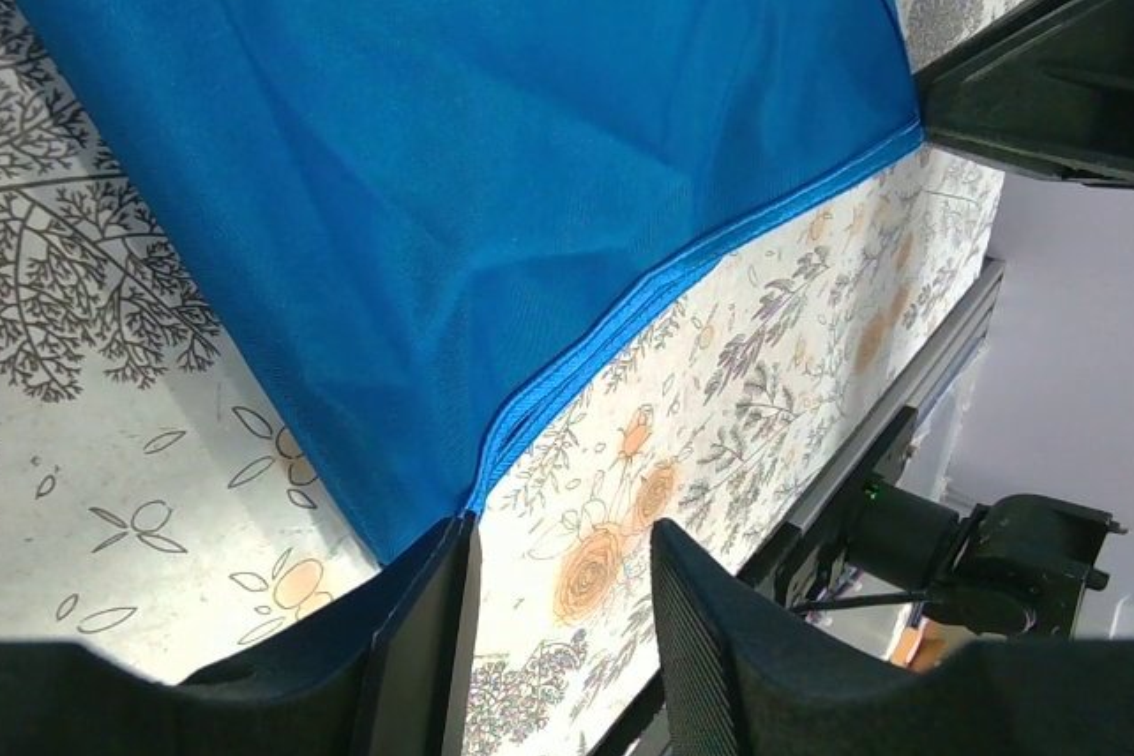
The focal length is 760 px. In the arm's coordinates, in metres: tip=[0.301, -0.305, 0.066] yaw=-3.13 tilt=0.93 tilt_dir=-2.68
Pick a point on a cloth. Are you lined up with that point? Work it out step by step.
Cloth: pixel (449, 175)
Spot straight below the gripper: (426, 458)
Error right in the picture ≈ 0.018 m
Error up in the picture ≈ 0.059 m
Picture right, in the arm's axes = (cos(yaw), sin(yaw)) = (cos(-3.13), sin(-3.13)) = (-1.000, -0.012)
Picture up, in the arm's axes = (-sin(yaw), cos(yaw)) = (0.012, -1.000)
Move = error right × picture right + error up × picture up = 0.018 × (-1.000, -0.012) + 0.059 × (0.012, -1.000) = (-0.017, -0.059) m
New position = tip + move = (0.301, -0.305) + (-0.017, -0.059) = (0.284, -0.364) m
Length of the move = √((-0.017)² + (-0.059)²) = 0.061 m
Lined up (within 0.02 m)? 0.061 ≥ 0.02, so no
